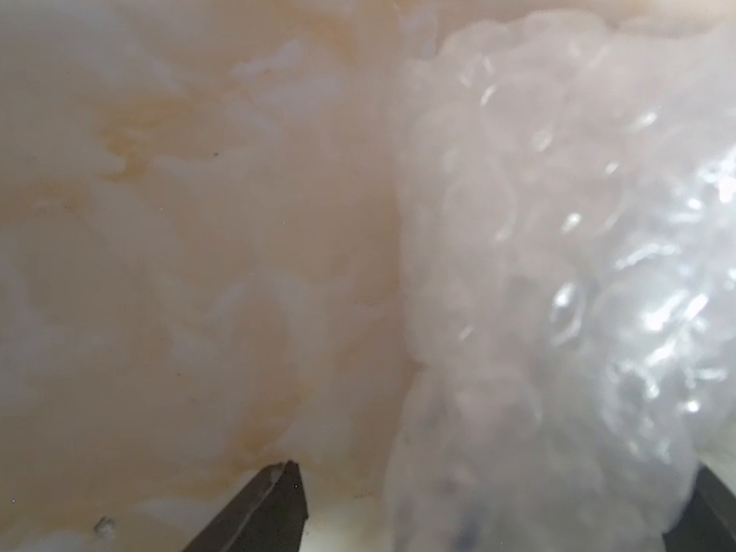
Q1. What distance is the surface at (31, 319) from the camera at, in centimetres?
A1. 9.3 centimetres.

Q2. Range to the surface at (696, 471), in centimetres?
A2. 8.3 centimetres.

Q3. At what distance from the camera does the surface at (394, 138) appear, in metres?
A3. 0.103 metres.

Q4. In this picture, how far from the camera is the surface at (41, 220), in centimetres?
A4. 9.1 centimetres.

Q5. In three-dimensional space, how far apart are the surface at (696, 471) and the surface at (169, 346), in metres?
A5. 0.092 metres.

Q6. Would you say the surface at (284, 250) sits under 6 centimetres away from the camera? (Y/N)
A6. N.

